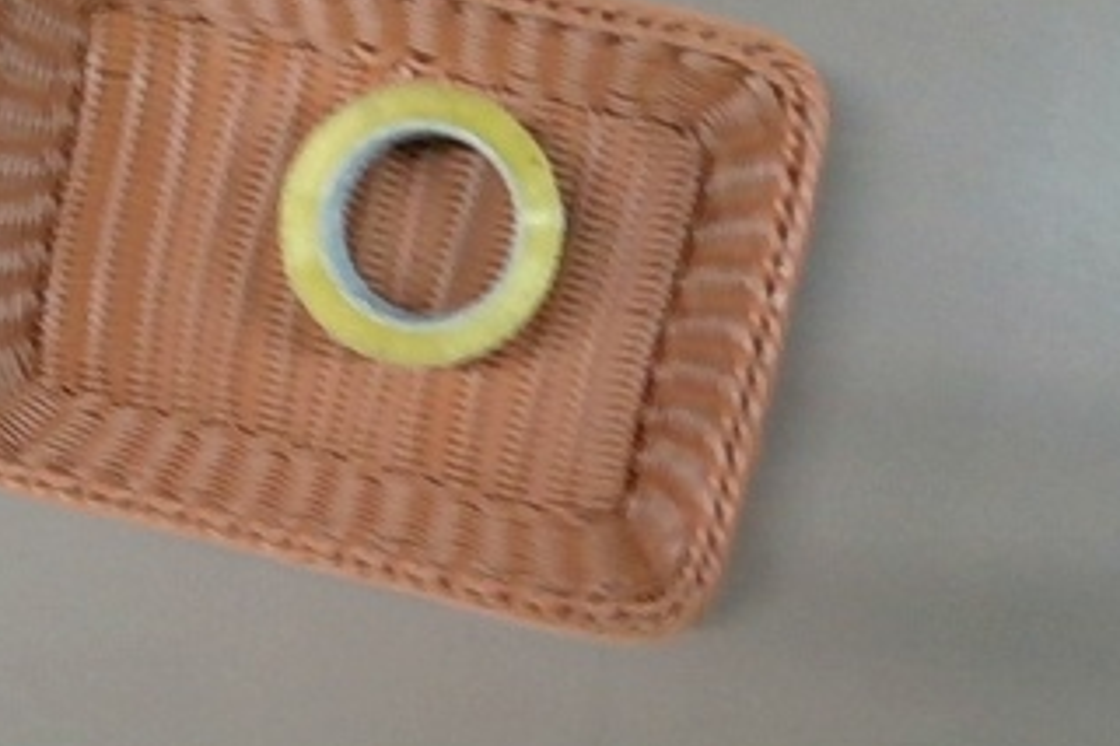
Estimate the distance from the camera to the brown basket. Report lengths in inches. A rough figure will do.
24 inches
Edge to edge, how wide is the tape, in inches? A rough figure will do.
5 inches
Tell me the distance from the viewpoint to the tape. Report lengths in inches. A rough figure will do.
22 inches
